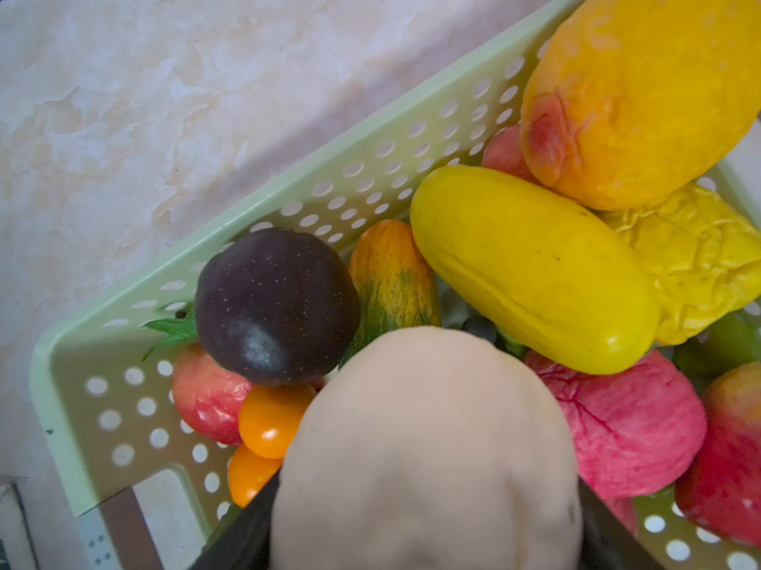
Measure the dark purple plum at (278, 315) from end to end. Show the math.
Real size ≈ 5.3 cm
Edge pixels: (267, 229), (287, 384)
Apparent size = sqrt((287 - 267)^2 + (384 - 229)^2) = 156 px
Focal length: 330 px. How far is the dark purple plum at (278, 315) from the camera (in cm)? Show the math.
Distance = focal length * real size / apparent size = 330 * 5.3 / 156 = 11.2 cm
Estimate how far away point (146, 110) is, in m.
0.225
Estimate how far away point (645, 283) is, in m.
0.105
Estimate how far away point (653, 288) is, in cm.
10.7
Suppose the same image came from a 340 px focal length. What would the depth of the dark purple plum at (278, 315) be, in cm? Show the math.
Distance = focal length * real size / apparent size = 340 * 5.3 / 156 = 11.6 cm
